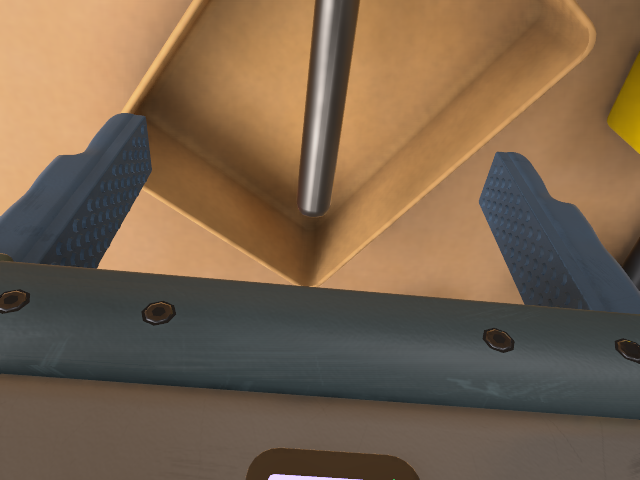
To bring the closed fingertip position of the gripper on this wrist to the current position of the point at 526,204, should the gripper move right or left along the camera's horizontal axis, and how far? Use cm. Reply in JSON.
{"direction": "right", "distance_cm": 5.6}

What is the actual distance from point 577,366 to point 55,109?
11.30 inches

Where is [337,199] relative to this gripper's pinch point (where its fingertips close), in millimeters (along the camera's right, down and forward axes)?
(10, 1, 140)

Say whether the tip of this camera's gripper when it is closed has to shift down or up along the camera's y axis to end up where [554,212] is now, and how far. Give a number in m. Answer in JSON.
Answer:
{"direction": "down", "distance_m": 0.019}

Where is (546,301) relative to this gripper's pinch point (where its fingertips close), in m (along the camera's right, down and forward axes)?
(0.054, 0.041, -0.044)

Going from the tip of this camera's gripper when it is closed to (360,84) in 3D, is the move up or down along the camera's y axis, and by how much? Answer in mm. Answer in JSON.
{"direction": "up", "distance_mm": 56}

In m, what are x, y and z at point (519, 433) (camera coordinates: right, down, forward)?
(0.025, 0.024, 0.061)

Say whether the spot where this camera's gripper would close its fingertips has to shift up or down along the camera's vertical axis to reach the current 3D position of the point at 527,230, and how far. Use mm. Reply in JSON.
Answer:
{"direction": "down", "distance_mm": 24}

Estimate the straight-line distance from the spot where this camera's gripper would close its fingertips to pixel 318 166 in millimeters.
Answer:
46

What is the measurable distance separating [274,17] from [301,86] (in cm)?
3.6

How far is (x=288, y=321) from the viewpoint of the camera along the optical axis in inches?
2.86

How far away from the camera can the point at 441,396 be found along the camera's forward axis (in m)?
0.065

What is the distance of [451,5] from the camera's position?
23.6 cm

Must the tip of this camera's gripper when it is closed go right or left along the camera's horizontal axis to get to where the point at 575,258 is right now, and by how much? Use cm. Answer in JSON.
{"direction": "right", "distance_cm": 5.9}

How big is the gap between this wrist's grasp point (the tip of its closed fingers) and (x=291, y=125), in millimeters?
119

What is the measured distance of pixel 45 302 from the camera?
7.1 centimetres

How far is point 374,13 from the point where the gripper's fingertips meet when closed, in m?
0.117

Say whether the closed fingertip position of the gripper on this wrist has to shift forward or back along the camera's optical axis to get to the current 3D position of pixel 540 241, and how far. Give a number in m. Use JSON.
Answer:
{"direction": "back", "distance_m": 0.037}

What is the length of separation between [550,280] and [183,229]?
0.819 ft

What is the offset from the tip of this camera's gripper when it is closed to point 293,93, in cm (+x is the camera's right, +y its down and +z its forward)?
(-1.5, -5.2, 10.1)
